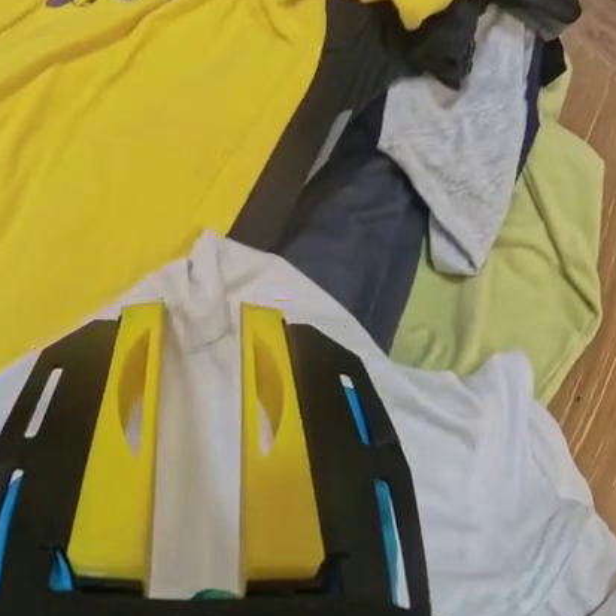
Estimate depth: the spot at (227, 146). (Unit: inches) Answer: 9.0 in
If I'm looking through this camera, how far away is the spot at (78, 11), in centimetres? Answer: 26.6 cm
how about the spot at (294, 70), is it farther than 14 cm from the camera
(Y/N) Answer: Y
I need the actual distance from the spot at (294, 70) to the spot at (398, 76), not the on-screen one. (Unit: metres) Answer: 0.081 m
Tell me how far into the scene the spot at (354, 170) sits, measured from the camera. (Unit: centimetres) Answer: 26.9 cm
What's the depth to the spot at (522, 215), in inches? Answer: 12.0 in
